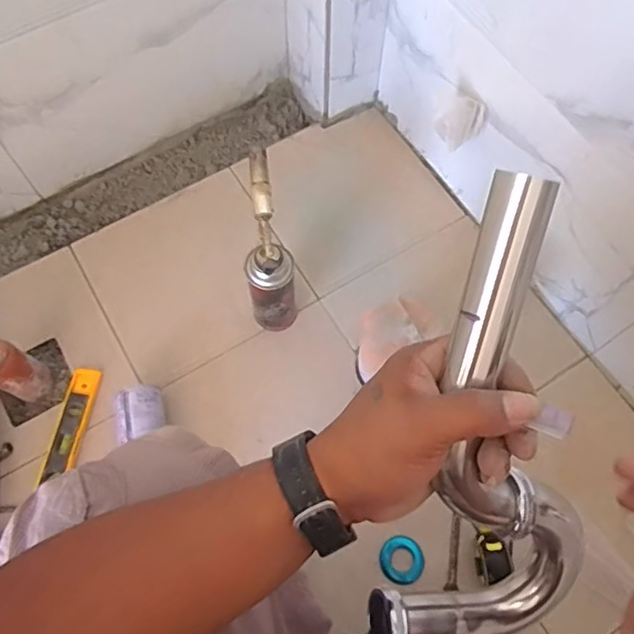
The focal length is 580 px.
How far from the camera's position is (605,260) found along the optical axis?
760 mm

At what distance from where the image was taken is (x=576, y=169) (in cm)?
72.8

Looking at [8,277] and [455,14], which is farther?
[8,277]

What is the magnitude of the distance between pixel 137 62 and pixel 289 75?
1.017 feet

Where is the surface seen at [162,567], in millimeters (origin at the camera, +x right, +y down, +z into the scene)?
(-79, 129, 300)

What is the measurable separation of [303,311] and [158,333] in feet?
0.757

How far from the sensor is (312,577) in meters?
0.772

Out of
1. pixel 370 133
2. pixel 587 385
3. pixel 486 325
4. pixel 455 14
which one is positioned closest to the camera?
pixel 486 325

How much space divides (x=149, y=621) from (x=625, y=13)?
2.123 feet

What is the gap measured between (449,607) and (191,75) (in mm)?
884

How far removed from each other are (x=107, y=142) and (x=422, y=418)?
0.854 metres

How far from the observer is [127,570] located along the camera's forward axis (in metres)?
0.298

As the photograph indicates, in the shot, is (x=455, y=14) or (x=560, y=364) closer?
(x=455, y=14)

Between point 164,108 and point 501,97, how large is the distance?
1.790ft

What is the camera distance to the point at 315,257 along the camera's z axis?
0.947m

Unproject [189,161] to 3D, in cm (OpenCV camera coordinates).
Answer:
(-23.4, -28.5, 107.2)

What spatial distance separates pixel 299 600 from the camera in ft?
1.523

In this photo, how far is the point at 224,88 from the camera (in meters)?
1.036

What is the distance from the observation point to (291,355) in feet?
2.989

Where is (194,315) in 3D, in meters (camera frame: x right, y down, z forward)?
(-0.193, -0.002, 0.923)

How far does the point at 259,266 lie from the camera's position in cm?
74.5

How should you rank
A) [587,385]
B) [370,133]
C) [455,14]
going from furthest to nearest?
[370,133], [587,385], [455,14]

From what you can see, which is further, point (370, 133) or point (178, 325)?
point (370, 133)
